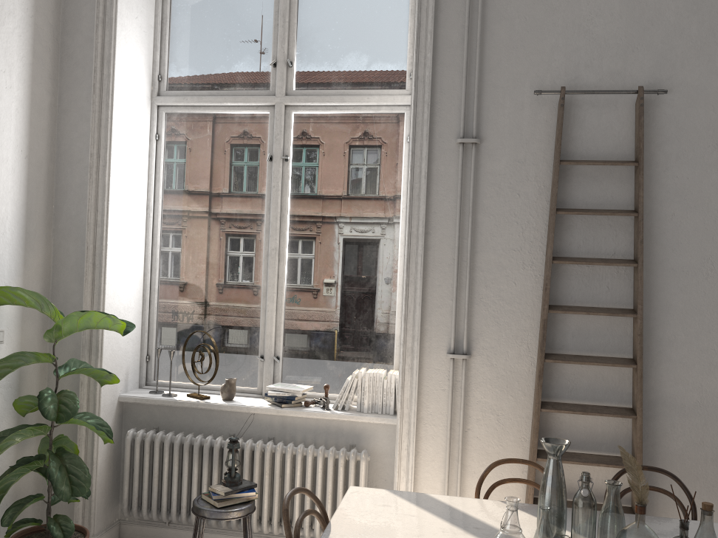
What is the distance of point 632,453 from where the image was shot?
11.1ft

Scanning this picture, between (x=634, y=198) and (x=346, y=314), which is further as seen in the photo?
(x=346, y=314)

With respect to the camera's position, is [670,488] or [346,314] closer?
[670,488]

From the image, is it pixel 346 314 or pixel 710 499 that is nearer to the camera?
pixel 710 499

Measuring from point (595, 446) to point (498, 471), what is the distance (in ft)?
1.72

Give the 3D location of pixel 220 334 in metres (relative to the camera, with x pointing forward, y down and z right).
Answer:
(4.32, 0.44, -0.92)

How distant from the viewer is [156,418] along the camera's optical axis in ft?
13.6

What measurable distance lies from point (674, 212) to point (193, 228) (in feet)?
9.50

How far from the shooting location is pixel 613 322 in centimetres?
343

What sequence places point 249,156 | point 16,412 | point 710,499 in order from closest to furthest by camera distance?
1. point 710,499
2. point 16,412
3. point 249,156

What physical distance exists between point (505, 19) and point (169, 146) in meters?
2.29

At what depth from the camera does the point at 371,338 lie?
4.16 meters

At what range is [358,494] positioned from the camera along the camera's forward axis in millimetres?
2936

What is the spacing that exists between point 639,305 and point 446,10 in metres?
1.87

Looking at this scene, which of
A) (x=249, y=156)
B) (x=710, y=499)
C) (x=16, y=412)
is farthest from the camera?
(x=249, y=156)

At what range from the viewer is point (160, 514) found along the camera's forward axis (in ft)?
13.0

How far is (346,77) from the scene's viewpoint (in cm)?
421

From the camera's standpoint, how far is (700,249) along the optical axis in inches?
132

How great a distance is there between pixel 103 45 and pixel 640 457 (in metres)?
3.79

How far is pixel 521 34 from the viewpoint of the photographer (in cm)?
353

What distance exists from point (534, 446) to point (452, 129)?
1.74 metres

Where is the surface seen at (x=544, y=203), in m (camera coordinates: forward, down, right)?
(3.50, -0.35, 0.98)

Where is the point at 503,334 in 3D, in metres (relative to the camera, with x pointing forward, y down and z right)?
(3.52, 0.35, 0.78)
